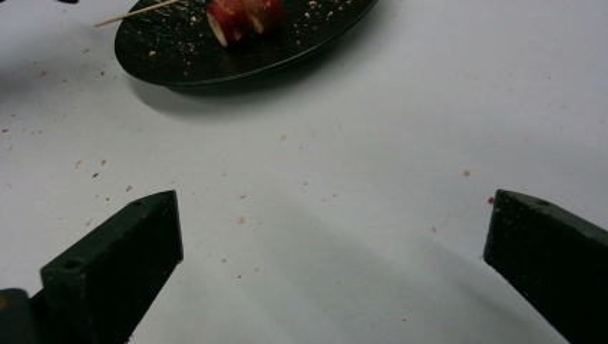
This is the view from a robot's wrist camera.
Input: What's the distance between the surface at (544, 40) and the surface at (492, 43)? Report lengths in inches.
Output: ~1.0 inches
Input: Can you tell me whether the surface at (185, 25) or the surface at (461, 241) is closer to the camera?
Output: the surface at (461, 241)
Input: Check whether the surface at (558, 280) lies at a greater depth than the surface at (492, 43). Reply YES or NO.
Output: NO
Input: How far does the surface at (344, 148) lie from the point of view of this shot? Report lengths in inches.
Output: ~6.2 inches
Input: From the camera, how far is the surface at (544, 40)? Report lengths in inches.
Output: ~6.7 inches
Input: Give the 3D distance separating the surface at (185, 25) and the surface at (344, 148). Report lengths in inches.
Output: ~7.2 inches
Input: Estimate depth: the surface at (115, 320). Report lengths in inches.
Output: ~2.4 inches
